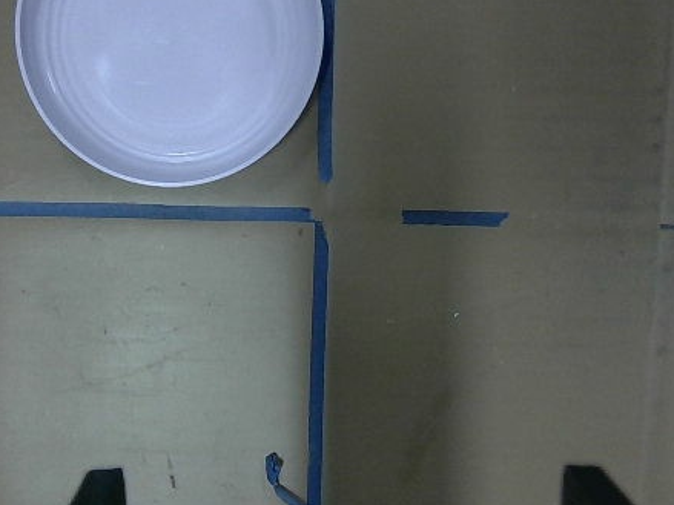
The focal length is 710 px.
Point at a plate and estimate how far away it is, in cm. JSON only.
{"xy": [171, 9], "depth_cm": 47.9}
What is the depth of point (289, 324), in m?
0.504
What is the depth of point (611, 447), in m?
0.515
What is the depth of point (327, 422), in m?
0.511
